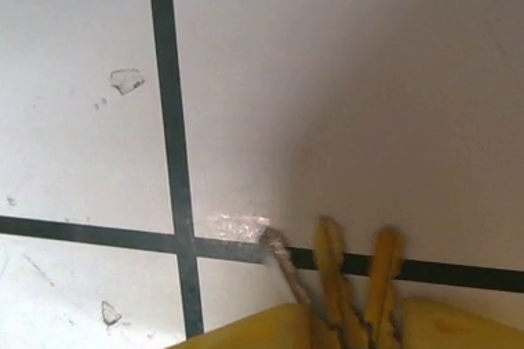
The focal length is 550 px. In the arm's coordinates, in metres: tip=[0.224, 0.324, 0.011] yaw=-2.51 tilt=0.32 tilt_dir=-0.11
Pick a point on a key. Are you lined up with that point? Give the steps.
Key: pixel (385, 269)
Spot straight below the gripper: (352, 331)
Gap right in the picture ≈ 0.005 m
Gap up in the picture ≈ 0.011 m
Picture right, in the arm's axes = (cos(yaw), sin(yaw)) = (cos(-2.51), sin(-2.51)) = (-0.807, -0.590)
Picture up, in the arm's axes = (-sin(yaw), cos(yaw)) = (0.590, -0.807)
Move = gap right × picture right + gap up × picture up = 0.005 × (-0.807, -0.590) + 0.011 × (0.590, -0.807) = (0.002, -0.012) m
New position = tip + move = (0.224, 0.324) + (0.002, -0.012) = (0.226, 0.312) m
Length of the move = √(0.002² + (-0.012)²) = 0.012 m
Lined up (within 0.02 m)? 0.012 < 0.02, so yes
